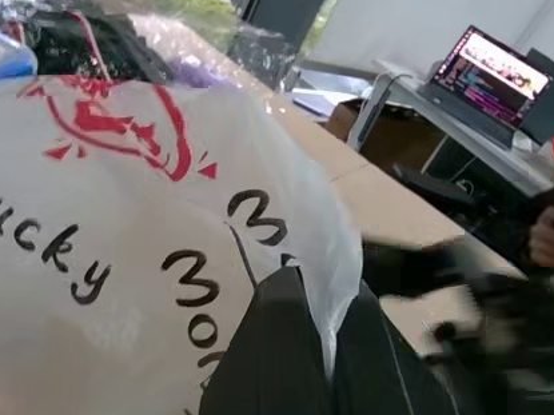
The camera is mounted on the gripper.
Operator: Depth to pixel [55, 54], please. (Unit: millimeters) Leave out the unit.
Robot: 387
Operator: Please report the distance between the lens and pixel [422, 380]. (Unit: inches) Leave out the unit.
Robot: 2.5
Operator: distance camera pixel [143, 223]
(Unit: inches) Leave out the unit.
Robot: 4.9
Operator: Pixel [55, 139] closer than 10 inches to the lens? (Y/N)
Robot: Y
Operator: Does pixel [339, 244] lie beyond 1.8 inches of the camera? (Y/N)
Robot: Y
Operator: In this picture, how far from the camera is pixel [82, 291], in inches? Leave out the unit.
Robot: 4.7
